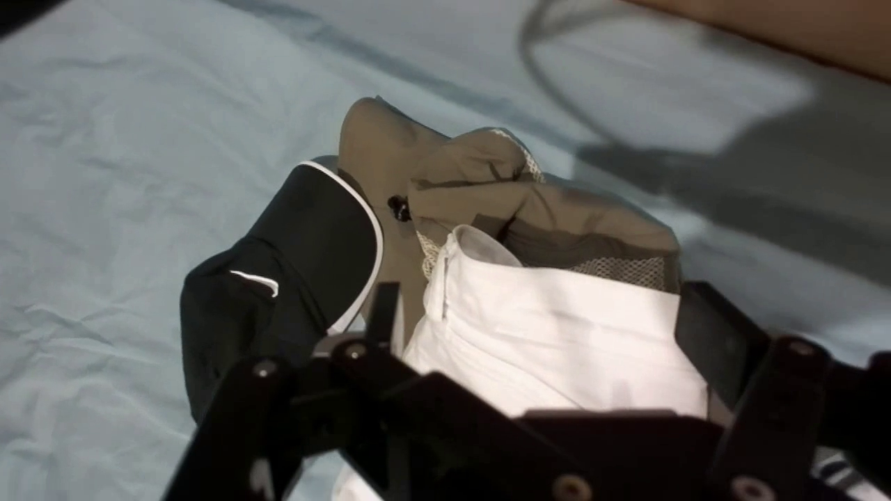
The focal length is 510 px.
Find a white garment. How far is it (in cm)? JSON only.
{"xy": [552, 338], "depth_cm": 28.0}
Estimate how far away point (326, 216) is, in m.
0.39
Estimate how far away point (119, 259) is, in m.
0.56
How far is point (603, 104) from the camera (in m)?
0.33
